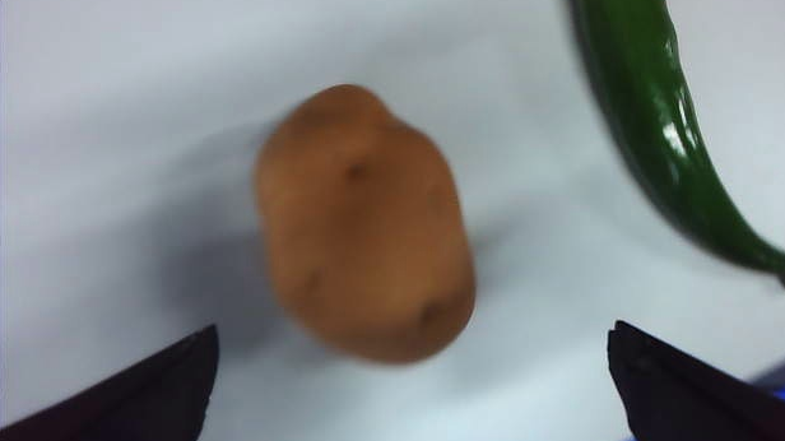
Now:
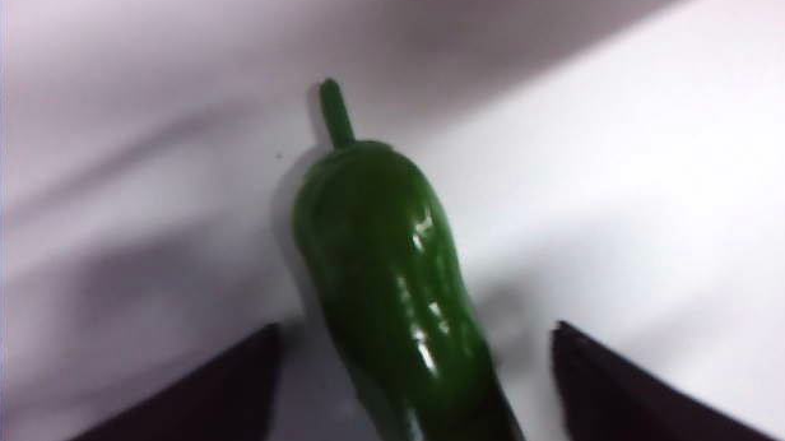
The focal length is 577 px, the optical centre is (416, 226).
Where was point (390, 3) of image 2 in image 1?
out of view
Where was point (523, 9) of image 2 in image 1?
out of view
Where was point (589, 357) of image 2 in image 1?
on the gripper
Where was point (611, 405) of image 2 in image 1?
on the gripper
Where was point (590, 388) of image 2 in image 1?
on the gripper
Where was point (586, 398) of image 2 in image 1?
on the gripper
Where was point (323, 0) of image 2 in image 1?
out of view
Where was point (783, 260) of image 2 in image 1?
out of view
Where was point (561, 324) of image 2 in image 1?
on the gripper
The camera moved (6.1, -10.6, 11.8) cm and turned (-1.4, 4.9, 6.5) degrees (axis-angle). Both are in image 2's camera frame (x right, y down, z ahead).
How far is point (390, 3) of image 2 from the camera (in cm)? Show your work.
Match in image 1: out of view, so can't triangulate
Estimated depth ~ 14.3 cm
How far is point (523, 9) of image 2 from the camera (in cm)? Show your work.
Match in image 1: out of view, so can't triangulate
Estimated depth ~ 14.8 cm
